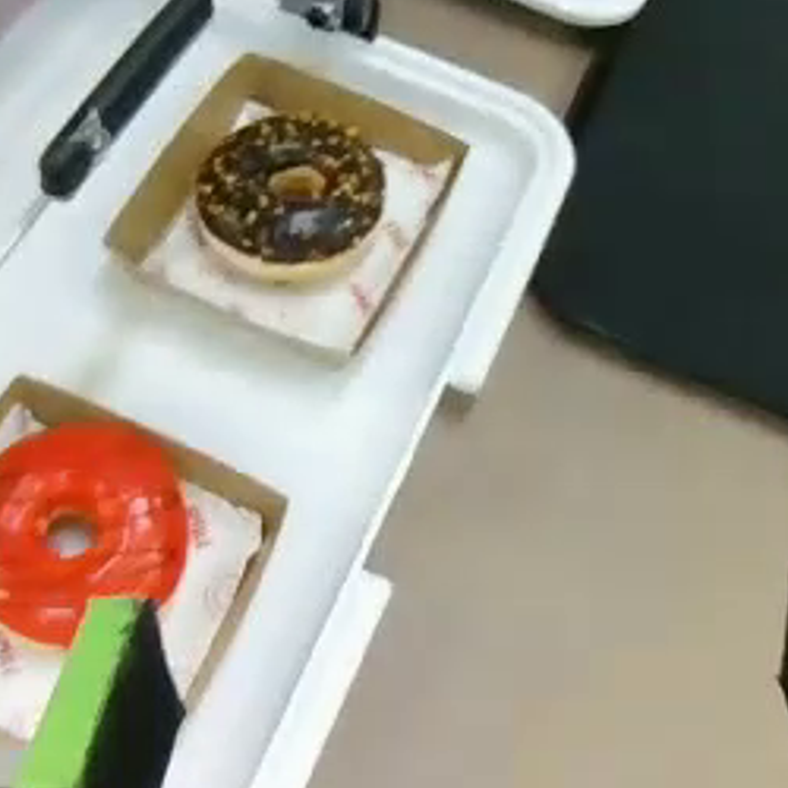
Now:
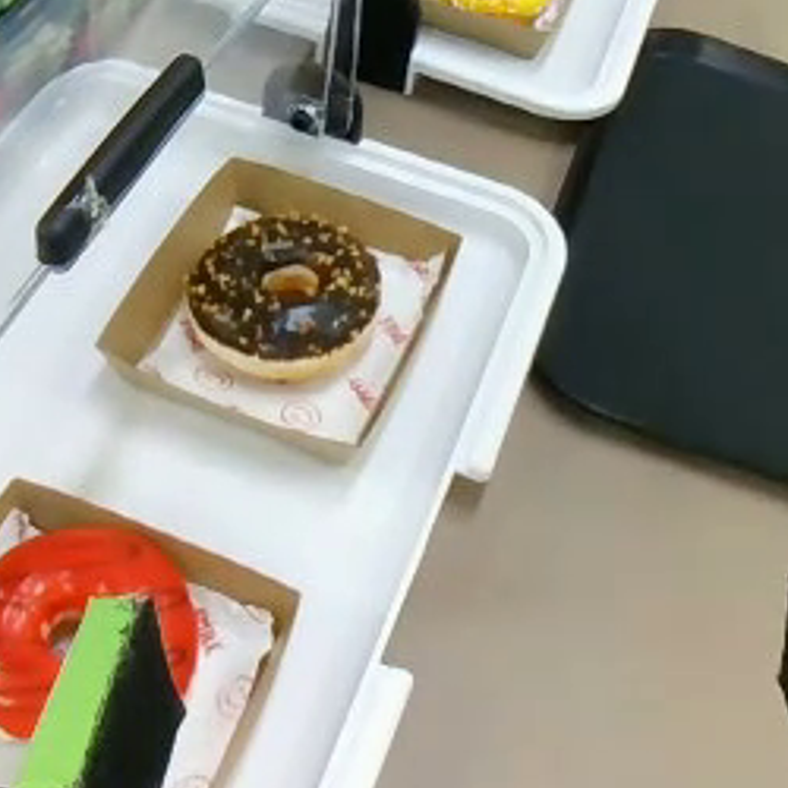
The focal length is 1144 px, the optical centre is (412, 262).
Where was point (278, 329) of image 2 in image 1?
[282, 232]
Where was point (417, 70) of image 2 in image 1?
out of view
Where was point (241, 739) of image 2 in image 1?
[224, 637]
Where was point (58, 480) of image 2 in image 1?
[60, 377]
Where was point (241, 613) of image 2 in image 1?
[231, 512]
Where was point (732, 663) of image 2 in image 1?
[703, 589]
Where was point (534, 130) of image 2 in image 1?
[552, 33]
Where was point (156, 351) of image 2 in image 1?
[161, 247]
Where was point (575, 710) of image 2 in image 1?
[546, 625]
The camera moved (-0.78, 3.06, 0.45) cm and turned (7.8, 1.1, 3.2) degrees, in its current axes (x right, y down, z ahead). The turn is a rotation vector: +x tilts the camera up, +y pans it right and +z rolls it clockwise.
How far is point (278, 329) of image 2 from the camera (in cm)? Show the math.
In image 1: (282, 232)
Lens distortion: small
Without the rotation = (282, 232) rotated by (-7.8, -1.1, -3.2) degrees = (262, 396)
Parallax in y = 396 − 329 = 67 px
Pixels from centre = 396 − 262 = 134 px
Depth = (focal length × move down − pixels from centre × move ahead) / parallax = (1144 × 3.06 − 134 × 0.45) / 67 = (3500.64 − 60.3) / 67 = 3440.34 / 67 = 51.3 cm
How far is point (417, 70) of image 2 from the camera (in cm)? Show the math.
In image 1: out of view, so can't triangulate
Depth by eye ≈ 70.1 cm
